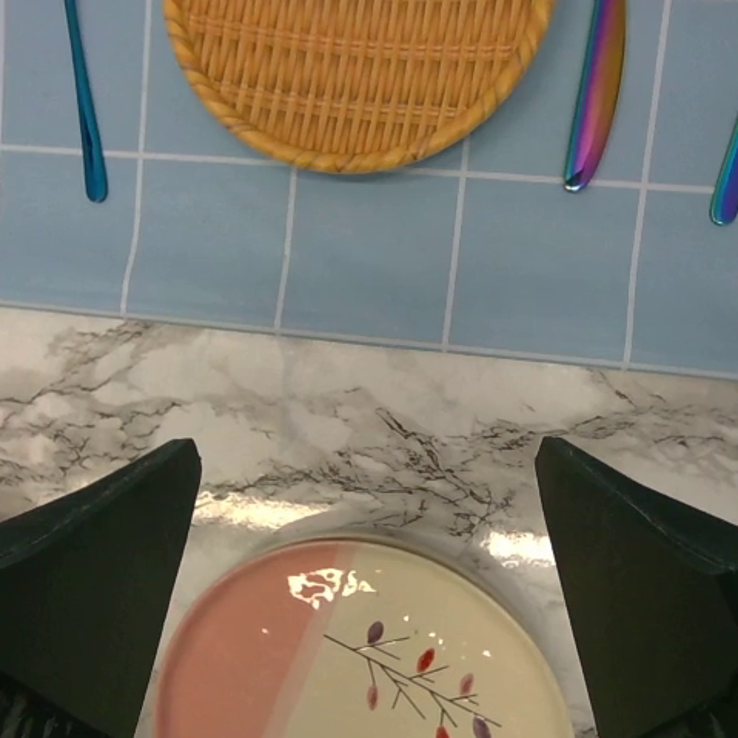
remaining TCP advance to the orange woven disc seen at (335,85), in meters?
0.200 meters
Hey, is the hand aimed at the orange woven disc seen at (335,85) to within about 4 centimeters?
yep
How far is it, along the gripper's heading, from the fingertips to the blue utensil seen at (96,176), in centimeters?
19.8 centimeters
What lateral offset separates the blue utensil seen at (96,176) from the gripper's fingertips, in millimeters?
left 144 millimeters
